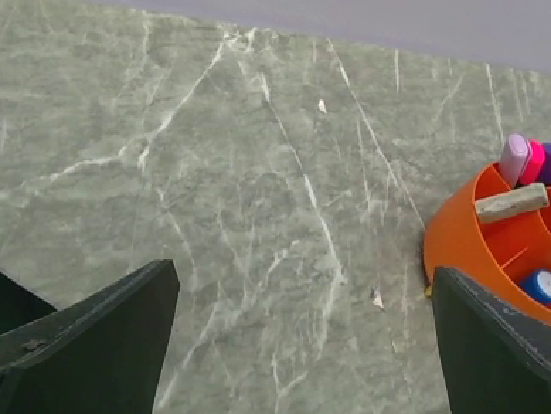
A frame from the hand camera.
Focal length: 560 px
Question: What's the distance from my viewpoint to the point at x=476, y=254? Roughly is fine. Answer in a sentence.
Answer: The point at x=476, y=254 lies at roughly 16 in from the camera.

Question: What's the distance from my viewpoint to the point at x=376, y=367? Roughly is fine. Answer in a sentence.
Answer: The point at x=376, y=367 lies at roughly 17 in from the camera.

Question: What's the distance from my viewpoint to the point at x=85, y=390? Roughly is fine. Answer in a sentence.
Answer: The point at x=85, y=390 lies at roughly 4 in from the camera.

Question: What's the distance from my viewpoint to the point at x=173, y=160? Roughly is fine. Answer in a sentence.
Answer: The point at x=173, y=160 lies at roughly 18 in from the camera.

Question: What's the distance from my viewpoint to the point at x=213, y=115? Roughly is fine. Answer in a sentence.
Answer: The point at x=213, y=115 lies at roughly 19 in from the camera.

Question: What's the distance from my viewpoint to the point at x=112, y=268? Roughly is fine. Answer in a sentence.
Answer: The point at x=112, y=268 lies at roughly 15 in from the camera.

